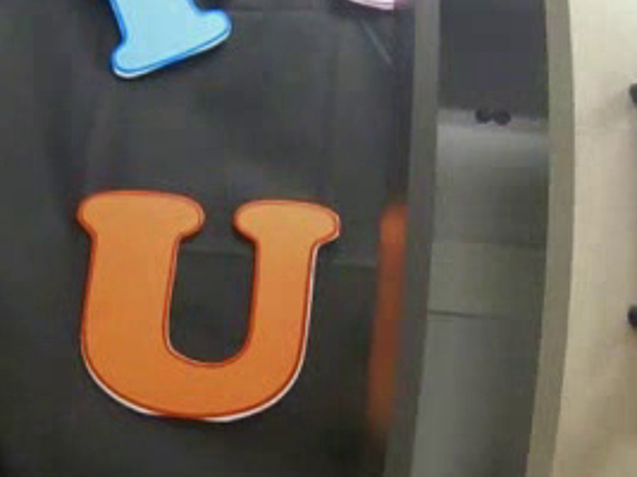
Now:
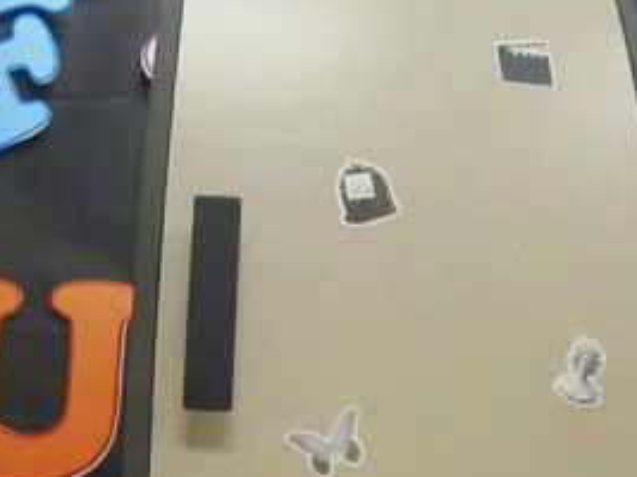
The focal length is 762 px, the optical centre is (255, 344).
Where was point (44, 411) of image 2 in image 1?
[225, 338]
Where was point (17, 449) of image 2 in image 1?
[195, 379]
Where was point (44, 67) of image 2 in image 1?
out of view
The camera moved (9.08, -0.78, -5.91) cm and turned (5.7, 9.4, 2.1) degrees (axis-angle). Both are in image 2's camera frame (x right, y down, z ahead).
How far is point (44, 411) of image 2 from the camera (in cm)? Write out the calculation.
In image 1: (225, 338)
Lens distortion: too large to triangulate
Depth ~ 89.1 cm
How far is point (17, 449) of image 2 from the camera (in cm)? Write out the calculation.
In image 1: (195, 379)
Lens distortion: too large to triangulate
Depth ~ 88.1 cm
